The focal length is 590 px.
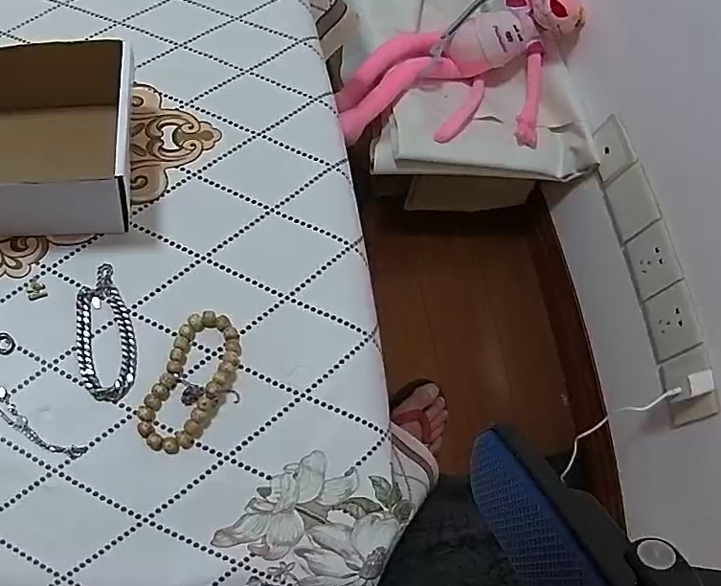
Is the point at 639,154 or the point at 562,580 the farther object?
the point at 639,154

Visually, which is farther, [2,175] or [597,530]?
[2,175]

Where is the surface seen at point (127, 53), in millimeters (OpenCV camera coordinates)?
(-150, -161, 349)

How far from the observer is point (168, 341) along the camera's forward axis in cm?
35.8

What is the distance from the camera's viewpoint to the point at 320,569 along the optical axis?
333mm

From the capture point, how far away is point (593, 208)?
0.857 metres

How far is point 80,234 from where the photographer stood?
1.200 ft

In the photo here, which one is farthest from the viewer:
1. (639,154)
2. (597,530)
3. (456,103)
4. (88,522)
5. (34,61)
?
(456,103)

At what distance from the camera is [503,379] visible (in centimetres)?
91.1

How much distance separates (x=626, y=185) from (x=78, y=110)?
2.323ft

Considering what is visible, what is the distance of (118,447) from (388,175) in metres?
0.617

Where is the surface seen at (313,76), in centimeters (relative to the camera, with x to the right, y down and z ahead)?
(-3.5, -18.1, 47.3)

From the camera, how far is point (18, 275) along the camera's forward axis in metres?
0.342

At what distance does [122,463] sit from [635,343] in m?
0.721

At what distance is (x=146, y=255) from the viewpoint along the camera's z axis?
37.4 centimetres

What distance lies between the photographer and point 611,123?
783mm

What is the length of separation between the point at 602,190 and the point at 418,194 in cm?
28.4

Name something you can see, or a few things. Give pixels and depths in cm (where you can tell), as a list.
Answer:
- pink plush toy [479, 49]: 84.1 cm
- wooden bead bracelet [191, 394]
- empty white cardboard box [5, 140]: 37.0 cm
- patterned table [306, 202]: 42.3 cm
- thick silver chain bracelet [105, 336]
- thin silver chain [16, 403]
